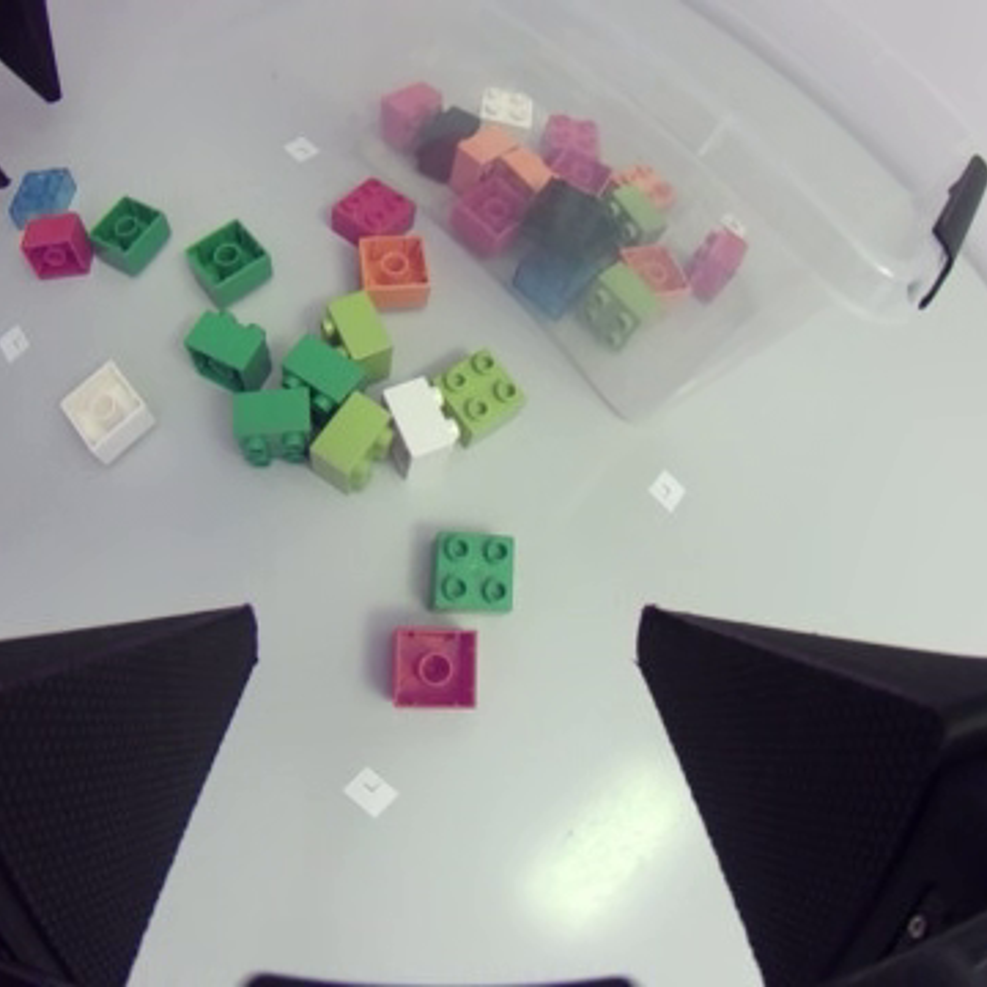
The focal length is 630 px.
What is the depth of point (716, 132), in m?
0.14
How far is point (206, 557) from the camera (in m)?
0.25
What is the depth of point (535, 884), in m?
0.23
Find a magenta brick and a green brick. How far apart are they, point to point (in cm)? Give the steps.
Magenta brick: pixel (434, 648), depth ≈ 24.3 cm
Green brick: pixel (475, 557), depth ≈ 25.0 cm
Offset across the image ≈ 4.0 cm
Depth offset = 25.0 - 24.3 = 0.7 cm
Total distance = √(offset across the image² + depth offset²) = √(4.0² + 0.7²) = 4.1 cm
